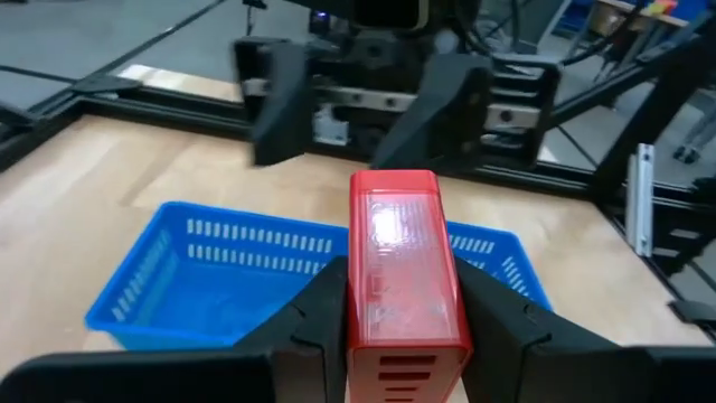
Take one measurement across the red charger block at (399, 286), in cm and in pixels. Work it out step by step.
Physical size: about 2.5 cm
Edge pixels: (349, 286), (458, 286)
Apparent size = 458 - 349 = 109 px
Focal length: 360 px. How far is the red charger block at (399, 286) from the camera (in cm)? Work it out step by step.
Distance from the camera = focal length * physical size / apparent size = 360 * 2.5 / 109 = 8.3 cm
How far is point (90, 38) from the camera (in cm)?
265.6
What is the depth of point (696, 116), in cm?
318.4
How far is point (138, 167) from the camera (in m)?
0.389
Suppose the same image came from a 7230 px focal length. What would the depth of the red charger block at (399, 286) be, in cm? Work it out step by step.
Distance from the camera = focal length * physical size / apparent size = 7230 * 2.5 / 109 = 165.8 cm
